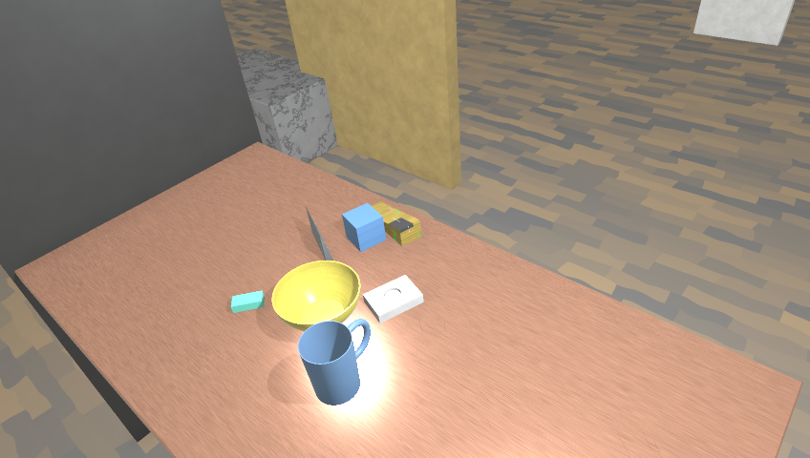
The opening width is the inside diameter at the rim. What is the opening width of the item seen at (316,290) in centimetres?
13.1 cm
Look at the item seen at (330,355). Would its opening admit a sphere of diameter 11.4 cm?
no
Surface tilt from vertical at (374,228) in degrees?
0°
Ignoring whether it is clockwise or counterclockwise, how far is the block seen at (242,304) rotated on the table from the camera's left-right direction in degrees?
10°
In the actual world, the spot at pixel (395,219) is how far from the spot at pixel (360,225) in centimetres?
7.8 cm
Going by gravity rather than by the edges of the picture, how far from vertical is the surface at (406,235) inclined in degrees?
0°
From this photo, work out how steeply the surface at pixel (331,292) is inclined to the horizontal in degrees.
45°
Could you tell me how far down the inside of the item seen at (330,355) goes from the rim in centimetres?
9.2 cm
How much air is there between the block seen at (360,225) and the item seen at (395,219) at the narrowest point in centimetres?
1.1 cm
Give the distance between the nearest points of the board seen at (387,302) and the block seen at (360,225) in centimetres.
11.5 cm
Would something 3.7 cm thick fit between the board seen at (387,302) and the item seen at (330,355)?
yes
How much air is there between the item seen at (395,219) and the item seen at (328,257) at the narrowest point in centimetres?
9.7 cm
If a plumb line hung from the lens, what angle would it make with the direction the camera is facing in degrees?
52°
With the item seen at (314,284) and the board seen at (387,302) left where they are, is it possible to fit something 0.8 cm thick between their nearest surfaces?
yes
